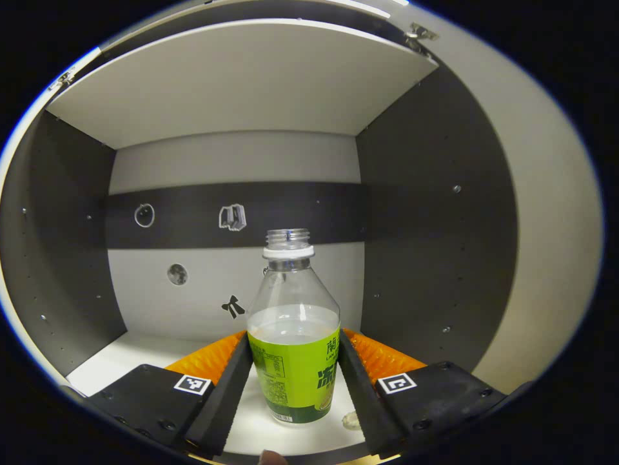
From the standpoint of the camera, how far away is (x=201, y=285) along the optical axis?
11.69 inches

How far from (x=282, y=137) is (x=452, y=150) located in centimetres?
28.5

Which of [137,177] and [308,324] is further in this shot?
[137,177]

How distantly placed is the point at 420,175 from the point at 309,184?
188 mm

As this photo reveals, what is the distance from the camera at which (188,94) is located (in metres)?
0.177

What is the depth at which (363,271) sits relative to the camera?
0.354m

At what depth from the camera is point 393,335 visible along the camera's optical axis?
0.247m

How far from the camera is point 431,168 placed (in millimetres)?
186

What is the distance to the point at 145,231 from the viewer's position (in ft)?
0.897

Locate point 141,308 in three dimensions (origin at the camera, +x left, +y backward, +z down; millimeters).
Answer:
(309, -263, 161)

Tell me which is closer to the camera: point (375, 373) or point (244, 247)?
point (375, 373)

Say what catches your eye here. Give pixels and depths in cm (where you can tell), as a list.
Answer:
- grey-and-white cabinet [430, 213]: 19.5 cm
- dark horizontal band [191, 217]

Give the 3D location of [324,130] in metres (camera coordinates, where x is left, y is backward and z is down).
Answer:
(-0.031, -0.339, -0.215)

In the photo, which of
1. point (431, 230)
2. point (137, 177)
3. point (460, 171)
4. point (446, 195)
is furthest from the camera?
point (137, 177)

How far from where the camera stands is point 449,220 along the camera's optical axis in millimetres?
167

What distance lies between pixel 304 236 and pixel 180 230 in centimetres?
26.8

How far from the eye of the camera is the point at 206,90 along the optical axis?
179mm

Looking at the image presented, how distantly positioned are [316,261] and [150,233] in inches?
11.57
